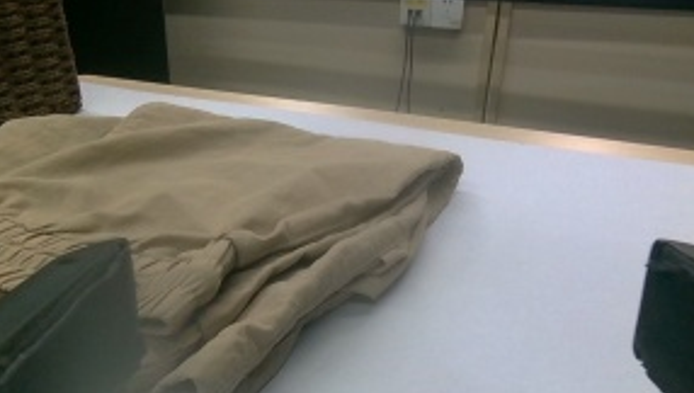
Q: Let me check the distance from the shorts seen at <190, 212> to pixel <680, 367>. In millimeters, please.
A: 239 millimetres
Q: Let me know whether the shorts seen at <190, 212> is farther from the camera than 100 millimetres.
A: Yes
Q: Can you tell how far pixel <619, 297> is from the camera? In millimeters, please.
A: 249 millimetres
Q: Which is closer to the camera if you compare pixel <661, 44> and pixel <236, 171>?
A: Pixel <236, 171>
Q: What's the distance from my viewpoint to pixel <30, 200>? In millimeters, please.
A: 279 millimetres
